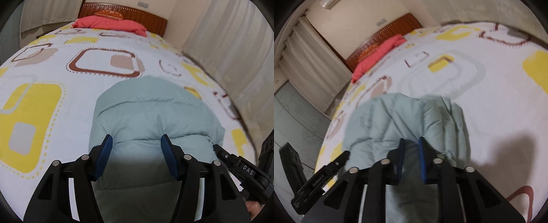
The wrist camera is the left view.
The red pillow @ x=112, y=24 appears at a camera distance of 85.1 cm.
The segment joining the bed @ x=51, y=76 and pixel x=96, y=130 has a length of 23.4 cm.
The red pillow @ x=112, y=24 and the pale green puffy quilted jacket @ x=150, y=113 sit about 124.0 cm from each other.
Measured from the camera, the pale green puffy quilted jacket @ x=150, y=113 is 12.6 cm away.
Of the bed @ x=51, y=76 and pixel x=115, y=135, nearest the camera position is pixel x=115, y=135.
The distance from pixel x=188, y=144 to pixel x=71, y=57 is 41.9 cm.
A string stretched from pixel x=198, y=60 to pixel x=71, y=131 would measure 102.6 cm.
